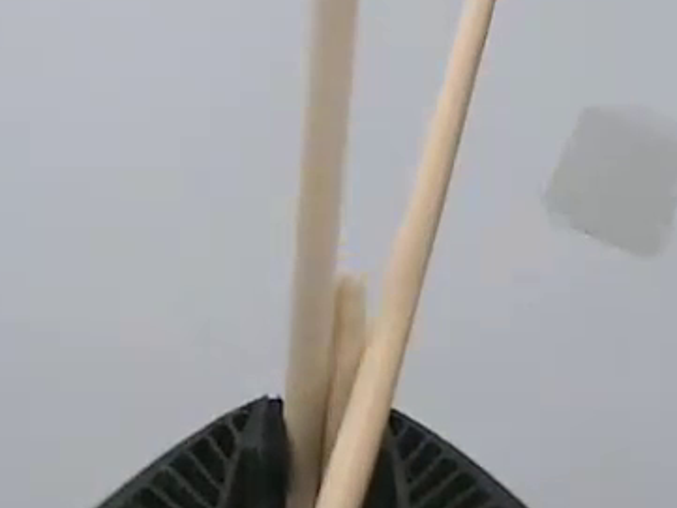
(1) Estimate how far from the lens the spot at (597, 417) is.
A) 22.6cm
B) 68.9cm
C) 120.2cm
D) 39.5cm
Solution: D) 39.5cm
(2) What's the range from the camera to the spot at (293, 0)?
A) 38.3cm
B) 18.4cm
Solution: A) 38.3cm
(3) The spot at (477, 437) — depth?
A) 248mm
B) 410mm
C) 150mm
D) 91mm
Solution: B) 410mm
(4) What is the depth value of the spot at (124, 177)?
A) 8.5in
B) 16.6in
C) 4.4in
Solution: B) 16.6in
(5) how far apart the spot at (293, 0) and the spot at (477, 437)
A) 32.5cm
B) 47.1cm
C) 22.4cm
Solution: C) 22.4cm
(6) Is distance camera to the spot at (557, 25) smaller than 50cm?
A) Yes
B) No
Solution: A) Yes
